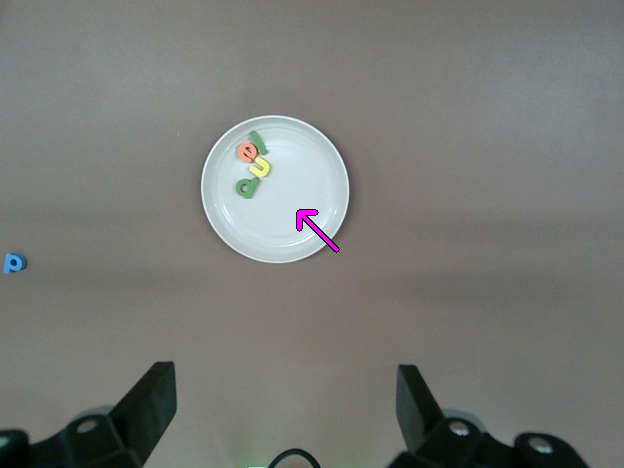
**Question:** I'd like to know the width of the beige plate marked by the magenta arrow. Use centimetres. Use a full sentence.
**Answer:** The estimated width of the beige plate marked by the magenta arrow is 20.0 centimetres.

